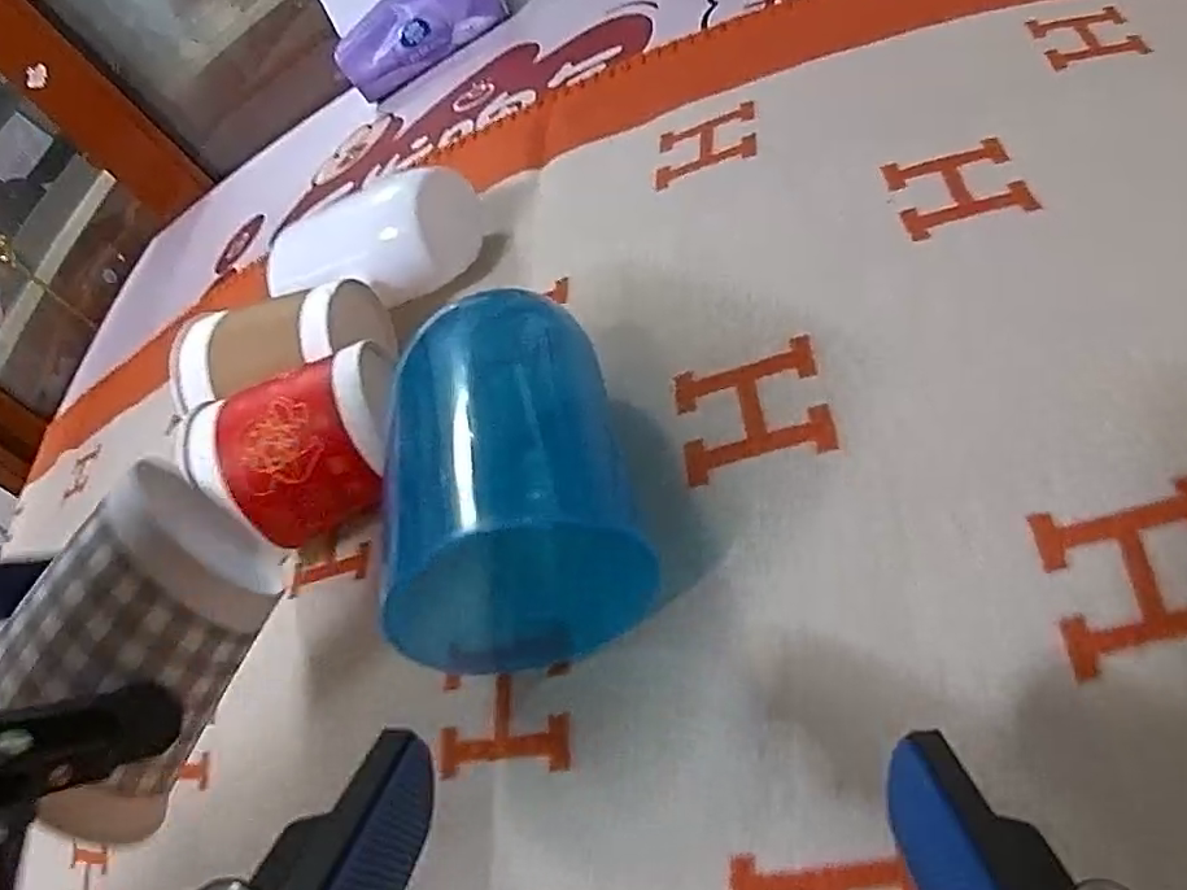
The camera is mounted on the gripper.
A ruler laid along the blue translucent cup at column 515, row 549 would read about 0.110 m.
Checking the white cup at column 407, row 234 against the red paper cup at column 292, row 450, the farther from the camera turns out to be the white cup.
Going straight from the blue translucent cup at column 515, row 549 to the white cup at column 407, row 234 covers 0.190 m.
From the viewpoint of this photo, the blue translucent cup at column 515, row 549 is 0.180 m away.
